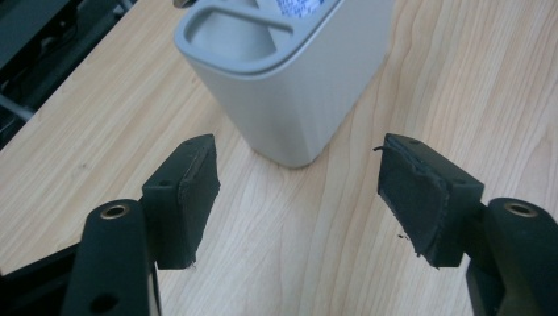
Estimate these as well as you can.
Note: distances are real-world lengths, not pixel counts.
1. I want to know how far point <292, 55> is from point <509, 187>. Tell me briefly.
Around 16.8 centimetres, point to point.
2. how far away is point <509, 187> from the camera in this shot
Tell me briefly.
18.5 centimetres or so.
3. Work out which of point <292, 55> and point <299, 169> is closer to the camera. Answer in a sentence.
That would be point <292, 55>.
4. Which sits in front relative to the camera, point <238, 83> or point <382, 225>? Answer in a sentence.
Pretty sure it's point <238, 83>.
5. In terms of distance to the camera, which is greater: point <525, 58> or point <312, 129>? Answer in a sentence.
That's point <525, 58>.
